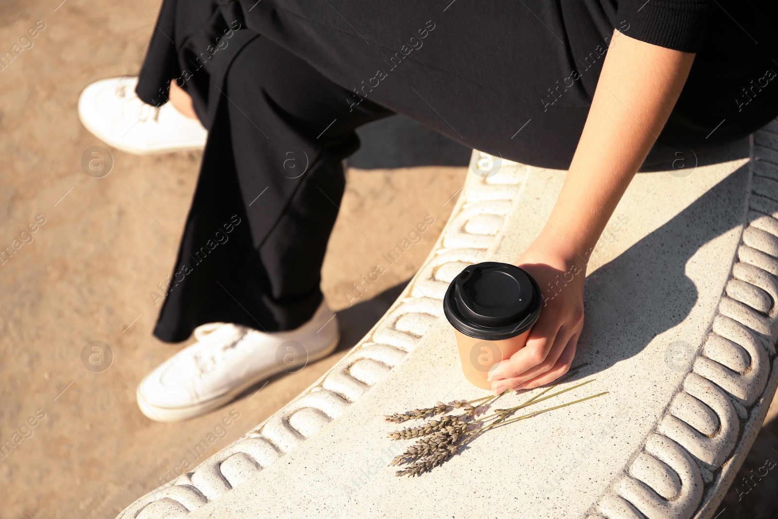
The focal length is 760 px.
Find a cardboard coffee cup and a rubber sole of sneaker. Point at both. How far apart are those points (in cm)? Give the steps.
Cardboard coffee cup: at (491, 314), depth ≈ 56.5 cm
Rubber sole of sneaker: at (224, 398), depth ≈ 97.5 cm
Offset in the image plane ≈ 31.9 cm
Depth offset = 97.5 - 56.5 = 41.0 cm
Straight-line distance = √(offset in the image plane² + depth offset²) = √(31.9² + 41.0²) = 51.9 cm
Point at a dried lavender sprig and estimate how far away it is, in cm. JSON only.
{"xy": [452, 444], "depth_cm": 60.0}
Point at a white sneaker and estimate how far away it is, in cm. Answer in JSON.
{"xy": [231, 364], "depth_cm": 94.5}
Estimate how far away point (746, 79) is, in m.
0.66
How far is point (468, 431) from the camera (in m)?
0.61
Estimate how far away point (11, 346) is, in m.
1.06
